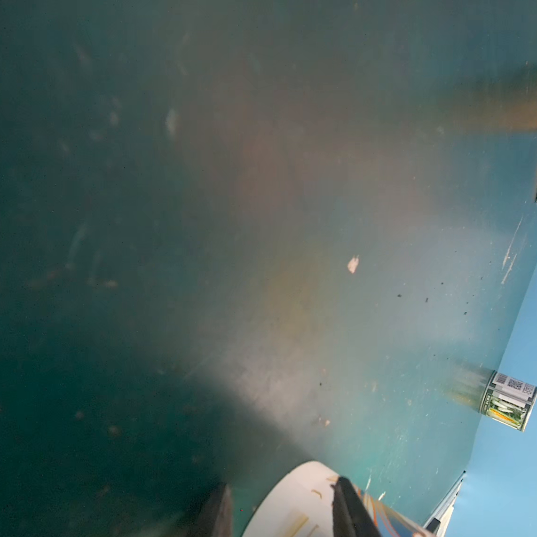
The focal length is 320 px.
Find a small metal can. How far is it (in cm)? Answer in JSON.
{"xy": [509, 398], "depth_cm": 46.2}
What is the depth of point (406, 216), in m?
0.12
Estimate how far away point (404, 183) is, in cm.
11.4
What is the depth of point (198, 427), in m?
0.08
